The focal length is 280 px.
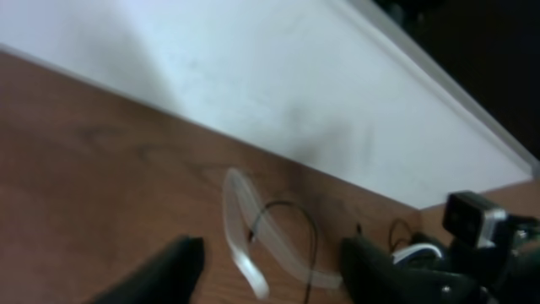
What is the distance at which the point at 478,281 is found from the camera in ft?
0.81

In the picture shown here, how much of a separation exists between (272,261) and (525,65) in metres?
0.66

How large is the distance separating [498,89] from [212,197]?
2.140ft

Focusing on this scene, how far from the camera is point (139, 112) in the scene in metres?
0.52

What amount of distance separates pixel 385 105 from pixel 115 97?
1.677 feet

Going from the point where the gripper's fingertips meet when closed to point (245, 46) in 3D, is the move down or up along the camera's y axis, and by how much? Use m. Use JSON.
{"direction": "up", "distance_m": 0.195}

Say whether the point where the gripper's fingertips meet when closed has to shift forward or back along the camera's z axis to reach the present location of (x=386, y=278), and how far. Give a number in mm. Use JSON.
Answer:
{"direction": "back", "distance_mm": 31}

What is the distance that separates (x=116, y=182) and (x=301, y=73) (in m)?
0.36

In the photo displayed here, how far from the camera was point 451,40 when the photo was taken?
547 mm

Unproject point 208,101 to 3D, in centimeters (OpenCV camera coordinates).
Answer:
(-12.2, -9.8, 53.0)

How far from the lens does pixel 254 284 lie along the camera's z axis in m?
0.52

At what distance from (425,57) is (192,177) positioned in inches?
18.79

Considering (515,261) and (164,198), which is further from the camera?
(164,198)

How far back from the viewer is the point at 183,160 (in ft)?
1.76

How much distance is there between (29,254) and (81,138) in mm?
180

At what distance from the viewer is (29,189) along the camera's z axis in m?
0.38

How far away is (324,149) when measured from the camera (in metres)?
0.68

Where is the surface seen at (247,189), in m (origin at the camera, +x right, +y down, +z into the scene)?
(-0.054, 0.082, 0.604)

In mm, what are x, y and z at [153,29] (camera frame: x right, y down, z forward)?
(-172, -178, 396)

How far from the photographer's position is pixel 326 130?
1.995 feet

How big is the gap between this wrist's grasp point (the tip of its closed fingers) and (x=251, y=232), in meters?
0.49

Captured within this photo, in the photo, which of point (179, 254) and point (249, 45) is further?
point (249, 45)

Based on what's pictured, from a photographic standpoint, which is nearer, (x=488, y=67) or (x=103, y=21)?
(x=103, y=21)

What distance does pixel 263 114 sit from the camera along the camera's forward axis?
0.56m

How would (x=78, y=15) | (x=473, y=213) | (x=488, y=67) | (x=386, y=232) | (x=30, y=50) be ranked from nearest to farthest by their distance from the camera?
1. (x=473, y=213)
2. (x=78, y=15)
3. (x=30, y=50)
4. (x=488, y=67)
5. (x=386, y=232)

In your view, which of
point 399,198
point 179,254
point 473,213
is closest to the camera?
point 179,254

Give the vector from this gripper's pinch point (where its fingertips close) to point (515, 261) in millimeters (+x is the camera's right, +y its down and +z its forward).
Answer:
(228, 68, 158)
